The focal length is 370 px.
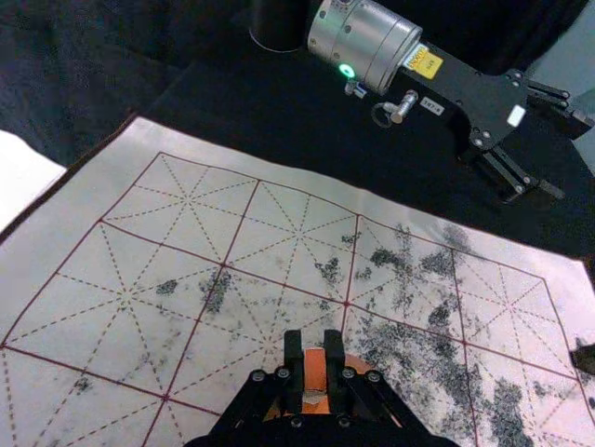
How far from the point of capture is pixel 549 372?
0.940 feet

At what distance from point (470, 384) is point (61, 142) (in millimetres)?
994

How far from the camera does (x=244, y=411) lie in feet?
0.404

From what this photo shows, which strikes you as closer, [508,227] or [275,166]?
[275,166]

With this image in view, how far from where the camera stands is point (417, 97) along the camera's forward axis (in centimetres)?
27.8

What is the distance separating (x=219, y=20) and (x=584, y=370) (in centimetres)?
72.2

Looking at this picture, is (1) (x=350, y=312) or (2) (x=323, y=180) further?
(2) (x=323, y=180)

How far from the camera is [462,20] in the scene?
730 millimetres

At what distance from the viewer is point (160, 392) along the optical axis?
0.212m

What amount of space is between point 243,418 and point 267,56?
0.512 meters

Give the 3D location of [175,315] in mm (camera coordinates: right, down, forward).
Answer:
(-80, 61, 243)

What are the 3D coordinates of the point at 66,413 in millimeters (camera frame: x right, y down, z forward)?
(-123, 101, 195)

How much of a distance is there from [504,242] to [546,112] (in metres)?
0.142

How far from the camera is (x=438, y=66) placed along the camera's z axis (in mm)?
275

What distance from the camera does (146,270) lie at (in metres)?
0.260

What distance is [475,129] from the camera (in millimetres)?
260

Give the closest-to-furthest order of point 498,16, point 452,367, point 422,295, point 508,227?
point 452,367, point 422,295, point 508,227, point 498,16

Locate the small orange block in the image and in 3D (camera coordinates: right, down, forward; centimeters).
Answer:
(314, 371), at (0.8, 6.1, 15.2)
